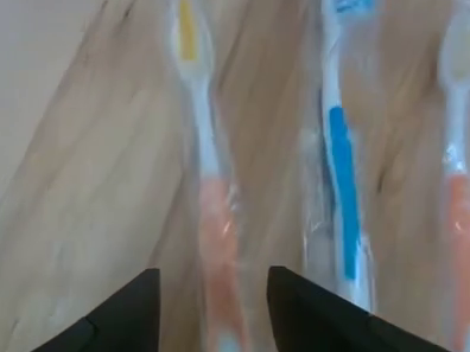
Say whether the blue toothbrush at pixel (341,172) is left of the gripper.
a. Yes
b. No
b.
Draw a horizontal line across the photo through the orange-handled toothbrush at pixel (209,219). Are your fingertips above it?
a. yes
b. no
b.
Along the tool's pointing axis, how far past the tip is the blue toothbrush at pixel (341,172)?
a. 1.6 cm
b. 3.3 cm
b.
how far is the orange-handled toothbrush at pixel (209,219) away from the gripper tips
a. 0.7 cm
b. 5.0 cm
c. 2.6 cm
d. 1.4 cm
c.
